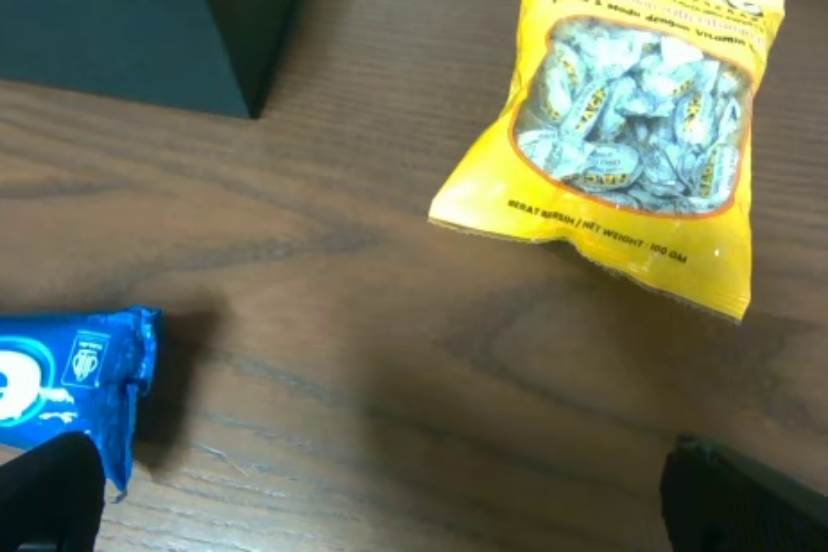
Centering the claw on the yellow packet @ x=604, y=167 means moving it 3.0 inches to the right and 0.7 inches up.
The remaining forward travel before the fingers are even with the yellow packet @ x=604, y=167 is 4.9 inches.
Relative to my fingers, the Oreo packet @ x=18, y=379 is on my left.
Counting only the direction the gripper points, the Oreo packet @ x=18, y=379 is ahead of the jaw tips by 2.6 inches.
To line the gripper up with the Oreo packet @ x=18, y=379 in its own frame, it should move 4.1 inches to the left and 1.1 inches down.
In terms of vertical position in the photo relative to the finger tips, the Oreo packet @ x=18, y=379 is further up.
